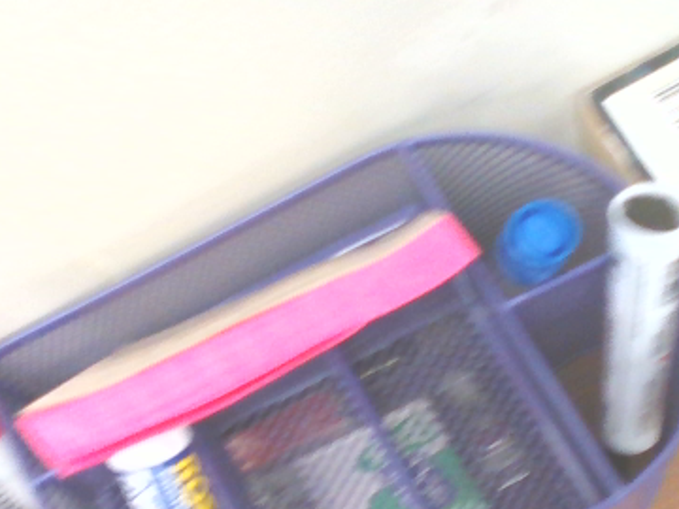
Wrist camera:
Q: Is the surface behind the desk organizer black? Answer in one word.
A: No
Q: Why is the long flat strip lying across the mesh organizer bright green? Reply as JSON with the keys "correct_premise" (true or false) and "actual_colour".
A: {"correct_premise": false, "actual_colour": "pink"}
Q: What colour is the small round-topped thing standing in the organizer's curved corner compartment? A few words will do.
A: Bright blue
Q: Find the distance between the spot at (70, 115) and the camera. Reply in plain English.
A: Looks like 25.3 centimetres.
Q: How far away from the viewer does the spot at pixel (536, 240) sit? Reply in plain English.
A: The camera is 32.1 centimetres from the spot at pixel (536, 240).
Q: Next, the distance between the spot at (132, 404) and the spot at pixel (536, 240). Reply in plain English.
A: Around 12.0 centimetres, point to point.
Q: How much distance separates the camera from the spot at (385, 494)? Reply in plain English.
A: 36.1 centimetres.
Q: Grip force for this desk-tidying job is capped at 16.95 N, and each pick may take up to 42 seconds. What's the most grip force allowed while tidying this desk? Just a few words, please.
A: 16.95 N
